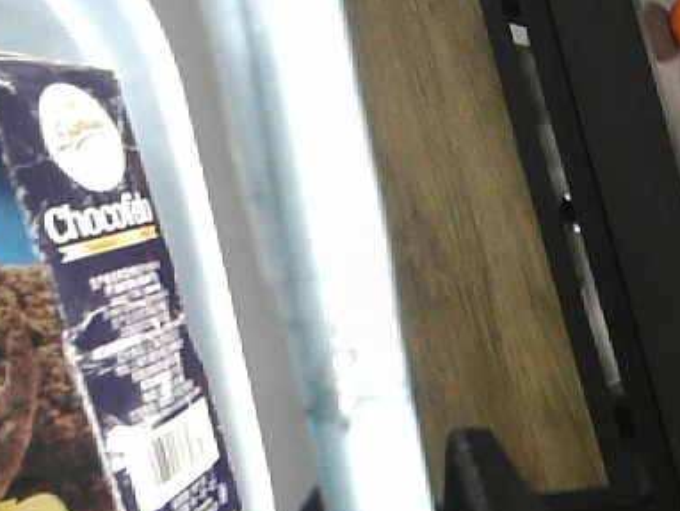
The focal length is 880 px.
How far away from the viewer does pixel (248, 410) sit? Round it. Tell me briefly.
Answer:
The range from the camera to pixel (248, 410) is 10 in.
How far away from the viewer does the cookies located at (47, 362) sit? Round it. Tell me briefly.
Answer:
The range from the camera to the cookies located at (47, 362) is 7 in.
How far away from the viewer does pixel (606, 41) sit? Round it. Tell me briefly.
Answer:
The range from the camera to pixel (606, 41) is 40 in.
How far away from the viewer does pixel (315, 502) sit? Round it. Tell me briefly.
Answer:
The range from the camera to pixel (315, 502) is 3 in.
How far away from the viewer does pixel (63, 246) sit? Round it. Tell me briefly.
Answer:
The range from the camera to pixel (63, 246) is 7 in.
How distant is pixel (248, 410) from pixel (63, 246)? Round it. Tell me briefly.
Answer:
Straight-line distance, pixel (63, 246) to pixel (248, 410): 3 in.
depth from camera for pixel (387, 365)
Round it. Tell me briefly.
Answer:
Measured from the camera, pixel (387, 365) is 3 in away.
